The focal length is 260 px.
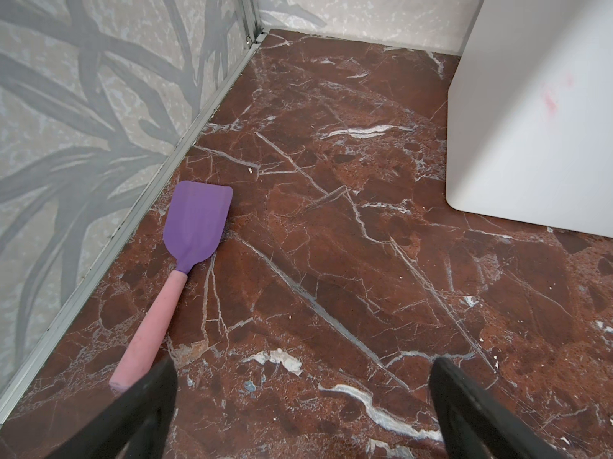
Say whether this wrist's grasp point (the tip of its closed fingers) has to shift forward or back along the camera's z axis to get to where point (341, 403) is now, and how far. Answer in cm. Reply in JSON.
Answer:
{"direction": "forward", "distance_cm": 12.8}

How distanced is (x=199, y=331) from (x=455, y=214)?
0.295 m

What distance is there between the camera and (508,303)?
0.248 meters

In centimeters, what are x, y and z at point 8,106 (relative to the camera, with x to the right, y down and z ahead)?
(-27.5, -10.6, 23.4)

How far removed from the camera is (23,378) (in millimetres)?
250

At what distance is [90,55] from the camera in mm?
284

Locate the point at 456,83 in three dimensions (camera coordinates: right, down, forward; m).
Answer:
(0.187, -0.170, 0.322)

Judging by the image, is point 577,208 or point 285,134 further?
point 285,134

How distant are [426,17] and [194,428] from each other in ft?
1.944

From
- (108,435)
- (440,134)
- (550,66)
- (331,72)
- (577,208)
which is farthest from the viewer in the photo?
(331,72)

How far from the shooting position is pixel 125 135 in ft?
1.134

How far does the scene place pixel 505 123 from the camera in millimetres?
192

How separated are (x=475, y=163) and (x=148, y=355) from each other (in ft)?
1.089

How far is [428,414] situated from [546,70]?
0.801ft

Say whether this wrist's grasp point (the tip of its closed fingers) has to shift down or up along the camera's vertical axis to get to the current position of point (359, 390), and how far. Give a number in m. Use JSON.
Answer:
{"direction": "down", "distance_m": 0.080}

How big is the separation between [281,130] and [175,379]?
0.324 meters

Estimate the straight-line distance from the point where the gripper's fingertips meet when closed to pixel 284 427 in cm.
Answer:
16.2

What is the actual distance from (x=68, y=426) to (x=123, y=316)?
91mm

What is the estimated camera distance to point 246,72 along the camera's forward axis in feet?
1.386

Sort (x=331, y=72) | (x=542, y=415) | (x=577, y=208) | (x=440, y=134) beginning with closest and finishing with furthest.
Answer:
(x=542, y=415)
(x=577, y=208)
(x=440, y=134)
(x=331, y=72)

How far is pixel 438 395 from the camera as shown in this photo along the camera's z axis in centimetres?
9.0

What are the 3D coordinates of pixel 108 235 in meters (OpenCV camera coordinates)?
(-0.277, 0.008, 0.357)

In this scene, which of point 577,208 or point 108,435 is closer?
point 108,435

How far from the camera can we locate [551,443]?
20.3 cm

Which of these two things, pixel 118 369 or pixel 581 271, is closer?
pixel 118 369

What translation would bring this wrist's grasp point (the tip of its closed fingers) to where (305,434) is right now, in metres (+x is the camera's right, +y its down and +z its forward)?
(0.001, 0.108, 0.120)

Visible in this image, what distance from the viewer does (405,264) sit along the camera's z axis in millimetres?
270
